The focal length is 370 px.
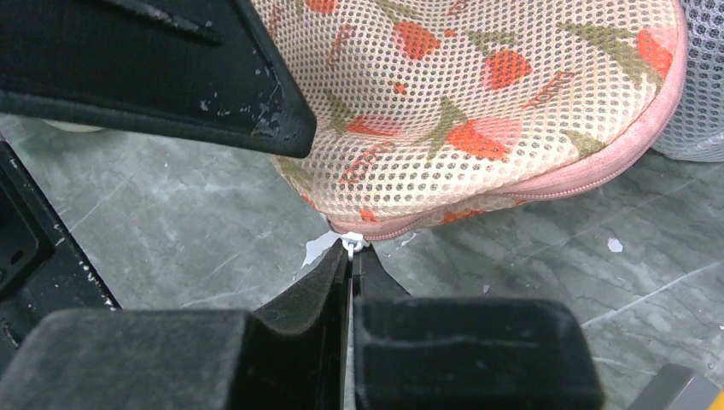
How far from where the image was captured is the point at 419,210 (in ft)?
0.376

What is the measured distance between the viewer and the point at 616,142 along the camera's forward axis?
111 millimetres

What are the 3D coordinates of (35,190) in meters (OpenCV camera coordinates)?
(-0.247, -0.010, 0.272)

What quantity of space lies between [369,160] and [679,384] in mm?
161

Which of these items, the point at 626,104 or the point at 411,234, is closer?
the point at 626,104

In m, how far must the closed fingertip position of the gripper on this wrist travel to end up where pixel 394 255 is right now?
0.063

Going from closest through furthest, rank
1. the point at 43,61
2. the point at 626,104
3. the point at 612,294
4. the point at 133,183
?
the point at 43,61
the point at 626,104
the point at 612,294
the point at 133,183

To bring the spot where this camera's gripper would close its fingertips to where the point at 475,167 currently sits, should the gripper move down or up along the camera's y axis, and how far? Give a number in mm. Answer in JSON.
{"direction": "up", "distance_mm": 29}

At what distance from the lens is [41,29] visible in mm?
62

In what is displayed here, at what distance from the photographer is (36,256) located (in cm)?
24.6

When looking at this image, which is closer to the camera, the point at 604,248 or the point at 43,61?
the point at 43,61

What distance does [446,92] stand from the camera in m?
0.145

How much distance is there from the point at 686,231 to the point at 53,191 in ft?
1.313

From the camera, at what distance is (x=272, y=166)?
239 millimetres

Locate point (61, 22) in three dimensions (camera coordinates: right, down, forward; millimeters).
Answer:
(-54, -31, 64)

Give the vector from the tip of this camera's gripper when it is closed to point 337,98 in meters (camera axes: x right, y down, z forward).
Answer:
(-0.008, -0.064, 0.011)

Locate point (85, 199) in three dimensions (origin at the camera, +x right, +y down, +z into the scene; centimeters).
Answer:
(-20.2, -0.3, 26.1)

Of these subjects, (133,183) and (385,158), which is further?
(133,183)

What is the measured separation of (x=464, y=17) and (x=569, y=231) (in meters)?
0.120

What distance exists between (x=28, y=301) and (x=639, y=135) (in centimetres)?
35.0

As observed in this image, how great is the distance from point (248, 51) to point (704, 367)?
0.747 ft

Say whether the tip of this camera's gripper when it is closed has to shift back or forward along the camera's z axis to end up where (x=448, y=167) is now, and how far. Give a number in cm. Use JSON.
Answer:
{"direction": "back", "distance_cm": 3.6}

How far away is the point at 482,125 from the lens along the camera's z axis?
0.121m

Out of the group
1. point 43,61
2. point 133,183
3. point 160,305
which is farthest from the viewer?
point 133,183

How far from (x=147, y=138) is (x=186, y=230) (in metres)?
0.080

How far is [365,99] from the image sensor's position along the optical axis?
155mm

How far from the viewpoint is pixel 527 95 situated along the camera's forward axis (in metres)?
0.126
